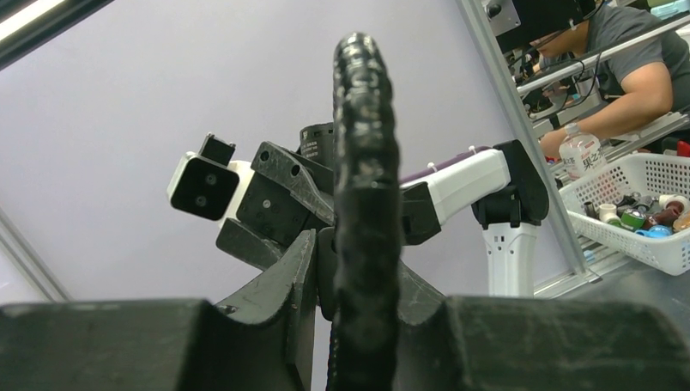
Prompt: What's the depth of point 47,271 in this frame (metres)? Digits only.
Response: 0.783

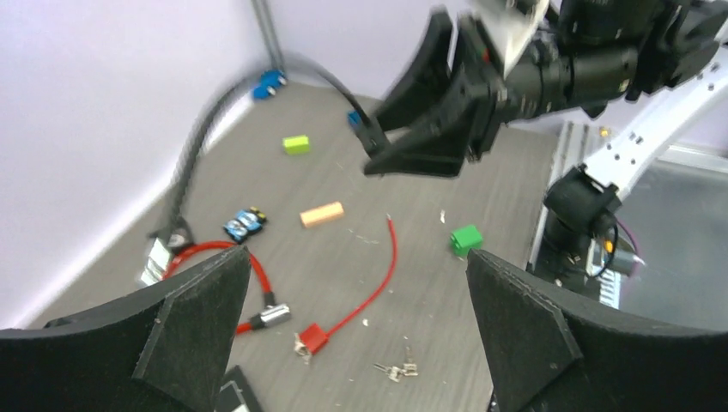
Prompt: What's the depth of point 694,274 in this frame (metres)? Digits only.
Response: 0.545

